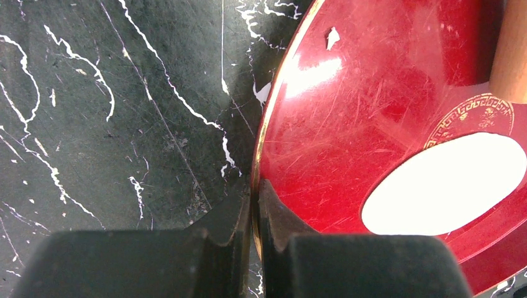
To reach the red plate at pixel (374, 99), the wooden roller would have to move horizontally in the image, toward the left.
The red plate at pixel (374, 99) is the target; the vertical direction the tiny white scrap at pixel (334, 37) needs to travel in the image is down.
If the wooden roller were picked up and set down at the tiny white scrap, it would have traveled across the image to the left.
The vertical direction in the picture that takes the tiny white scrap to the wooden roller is down.
